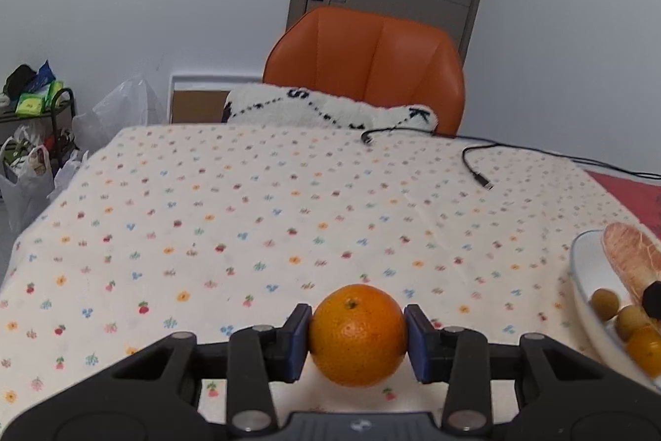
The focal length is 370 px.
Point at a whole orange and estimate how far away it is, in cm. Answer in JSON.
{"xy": [356, 333], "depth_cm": 12.5}
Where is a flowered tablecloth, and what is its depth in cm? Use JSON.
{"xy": [245, 212], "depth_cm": 28.2}
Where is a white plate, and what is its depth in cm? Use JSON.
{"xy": [592, 316], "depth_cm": 19.1}
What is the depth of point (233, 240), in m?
0.25
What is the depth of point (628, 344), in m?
0.20
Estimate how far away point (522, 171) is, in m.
0.49
